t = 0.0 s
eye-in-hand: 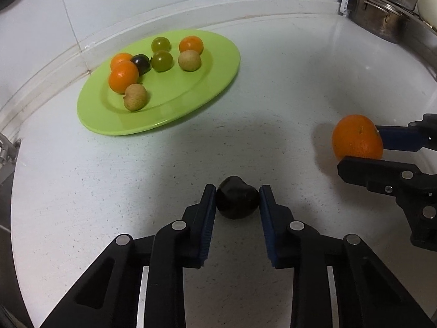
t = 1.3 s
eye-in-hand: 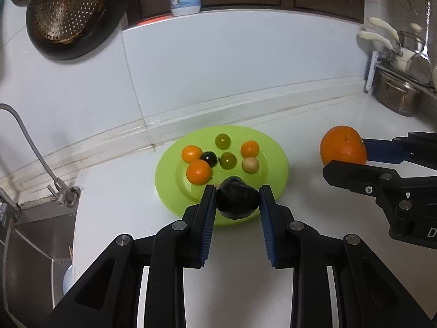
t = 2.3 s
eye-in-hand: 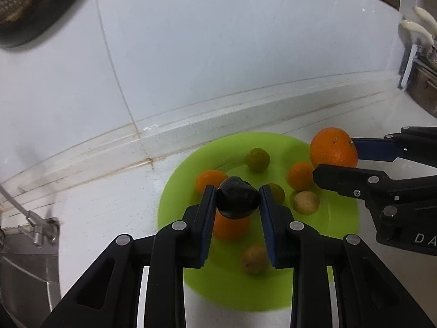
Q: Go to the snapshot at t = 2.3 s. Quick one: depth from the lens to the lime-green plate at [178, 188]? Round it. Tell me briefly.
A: About 0.20 metres.
